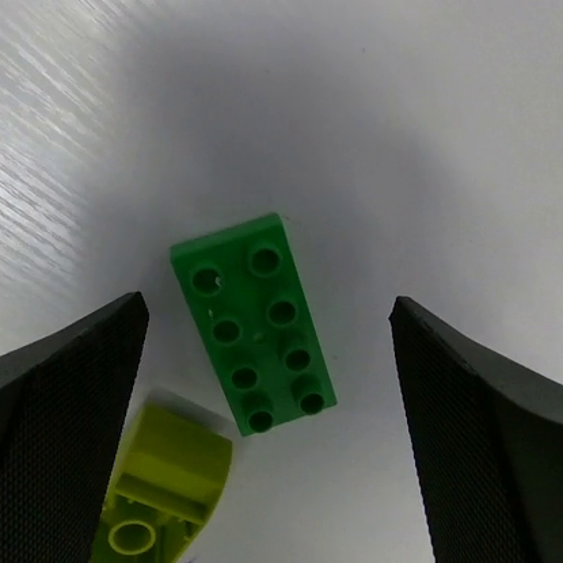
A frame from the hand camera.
Query: Imagine someone sliding the dark green brick near (x=258, y=343) over to the yellow-green brick near (x=160, y=497). Right or left, in the image?
Result: left
Query: With respect to the picture, does the dark green brick near (x=258, y=343) head down or up to reach the yellow-green brick near (x=160, y=497)?
Result: down
Query: Looking at the gripper camera image, is the dark green brick near (x=258, y=343) wider than 20 millimetres? Yes or no?
Result: yes
